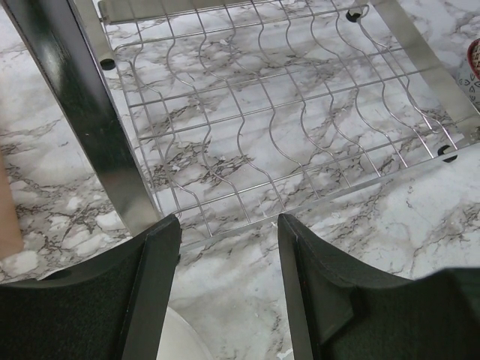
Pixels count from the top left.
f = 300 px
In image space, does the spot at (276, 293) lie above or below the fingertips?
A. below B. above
A
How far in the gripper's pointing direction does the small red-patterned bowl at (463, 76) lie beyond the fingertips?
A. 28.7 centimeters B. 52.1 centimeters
A
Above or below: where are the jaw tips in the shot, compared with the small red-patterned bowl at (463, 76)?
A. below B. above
A
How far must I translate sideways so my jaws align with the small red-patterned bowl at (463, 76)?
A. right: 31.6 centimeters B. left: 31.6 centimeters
A
